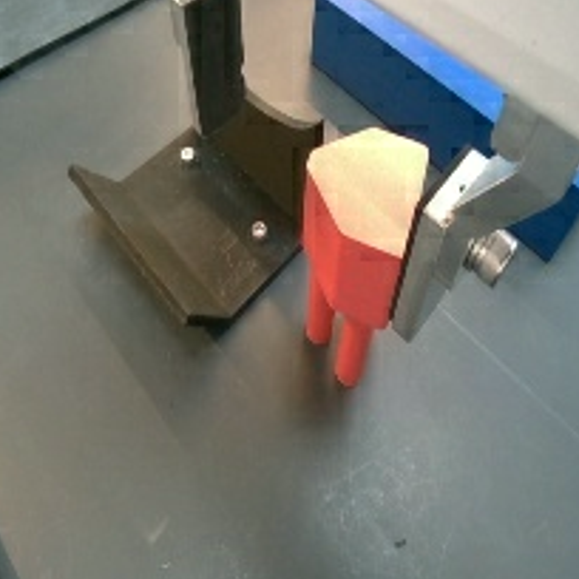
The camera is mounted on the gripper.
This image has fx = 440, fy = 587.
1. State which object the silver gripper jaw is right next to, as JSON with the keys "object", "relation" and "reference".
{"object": "silver gripper jaw", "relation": "next to", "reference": "red two-pronged object"}
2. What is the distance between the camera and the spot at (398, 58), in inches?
12.5 inches.
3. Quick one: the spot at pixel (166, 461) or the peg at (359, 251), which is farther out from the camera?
The spot at pixel (166, 461).
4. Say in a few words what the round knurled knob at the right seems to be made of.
Shiny silver metal
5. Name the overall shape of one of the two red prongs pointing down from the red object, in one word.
Cylinder
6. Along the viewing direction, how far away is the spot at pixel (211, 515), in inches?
8.8 inches.
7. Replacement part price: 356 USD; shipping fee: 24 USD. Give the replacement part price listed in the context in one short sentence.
The replacement part price is 356 USD.
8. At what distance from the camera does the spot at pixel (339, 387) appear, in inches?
10.0 inches.
